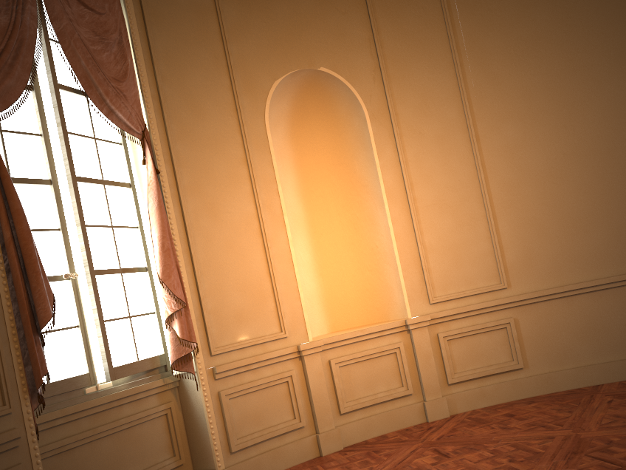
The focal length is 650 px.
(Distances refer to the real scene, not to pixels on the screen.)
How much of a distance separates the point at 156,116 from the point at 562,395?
155 inches

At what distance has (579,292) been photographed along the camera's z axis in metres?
5.58

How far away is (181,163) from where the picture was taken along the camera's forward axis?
4894mm

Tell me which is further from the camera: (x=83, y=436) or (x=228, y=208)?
(x=228, y=208)

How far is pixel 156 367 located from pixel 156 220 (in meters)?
1.03

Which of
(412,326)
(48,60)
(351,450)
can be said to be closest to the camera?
(48,60)

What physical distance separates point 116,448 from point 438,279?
2.96m

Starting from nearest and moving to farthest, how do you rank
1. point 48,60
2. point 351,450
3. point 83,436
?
point 83,436 < point 48,60 < point 351,450

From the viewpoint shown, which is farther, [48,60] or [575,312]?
[575,312]

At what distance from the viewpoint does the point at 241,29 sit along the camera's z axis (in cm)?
545

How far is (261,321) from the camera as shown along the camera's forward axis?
505 cm

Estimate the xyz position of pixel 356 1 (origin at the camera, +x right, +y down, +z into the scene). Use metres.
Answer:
(0.38, -2.05, 5.87)

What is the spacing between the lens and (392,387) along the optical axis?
5.46m

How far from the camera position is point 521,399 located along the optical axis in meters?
5.57

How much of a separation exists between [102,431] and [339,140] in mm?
3230

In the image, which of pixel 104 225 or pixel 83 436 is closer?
pixel 83 436

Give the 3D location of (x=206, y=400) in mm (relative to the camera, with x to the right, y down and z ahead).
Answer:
(-753, 1171, 4586)

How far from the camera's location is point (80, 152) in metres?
4.42

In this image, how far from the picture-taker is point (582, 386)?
5.53 meters

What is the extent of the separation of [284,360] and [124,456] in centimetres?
140

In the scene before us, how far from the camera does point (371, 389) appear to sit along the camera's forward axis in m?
5.40

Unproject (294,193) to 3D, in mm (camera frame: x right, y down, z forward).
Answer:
(-160, -363, 5882)

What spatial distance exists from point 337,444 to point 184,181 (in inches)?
92.9
